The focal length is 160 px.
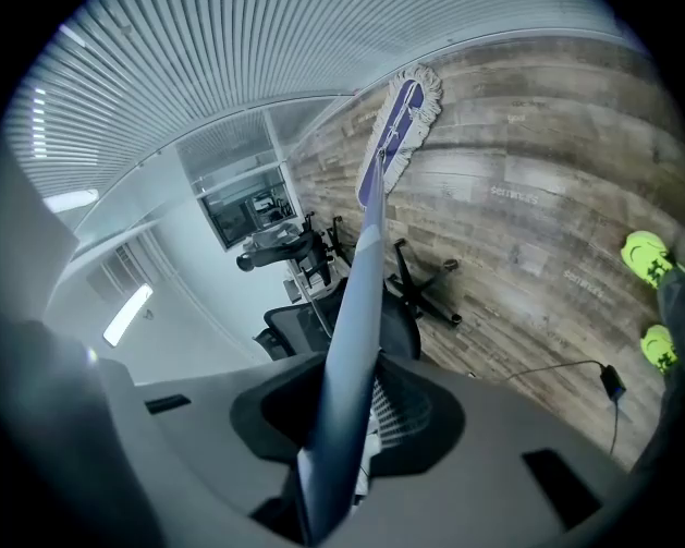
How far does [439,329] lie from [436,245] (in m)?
0.726

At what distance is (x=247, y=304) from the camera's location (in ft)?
12.031

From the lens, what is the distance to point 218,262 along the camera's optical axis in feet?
10.314

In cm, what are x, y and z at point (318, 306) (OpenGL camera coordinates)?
(-12.1, -16.5, -81.5)

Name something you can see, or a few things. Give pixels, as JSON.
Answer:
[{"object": "grey handle", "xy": [354, 309]}]

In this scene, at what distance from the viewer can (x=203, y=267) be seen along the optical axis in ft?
9.820

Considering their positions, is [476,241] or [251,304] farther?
[251,304]

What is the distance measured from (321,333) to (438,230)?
1034 mm

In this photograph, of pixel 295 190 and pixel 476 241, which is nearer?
pixel 476 241

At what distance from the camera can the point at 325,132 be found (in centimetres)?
122.1

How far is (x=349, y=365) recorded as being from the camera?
0.089m

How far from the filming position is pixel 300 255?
74.14 inches

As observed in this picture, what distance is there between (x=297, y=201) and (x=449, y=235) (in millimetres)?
3522

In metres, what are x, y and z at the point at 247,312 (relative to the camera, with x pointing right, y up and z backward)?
(-2.349, -0.945, -3.706)

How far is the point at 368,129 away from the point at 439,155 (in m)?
0.520

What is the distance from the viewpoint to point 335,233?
219.1 cm

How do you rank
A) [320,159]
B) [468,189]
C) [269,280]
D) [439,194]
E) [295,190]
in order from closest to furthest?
1. [468,189]
2. [439,194]
3. [320,159]
4. [295,190]
5. [269,280]

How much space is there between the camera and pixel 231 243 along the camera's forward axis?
3415 mm
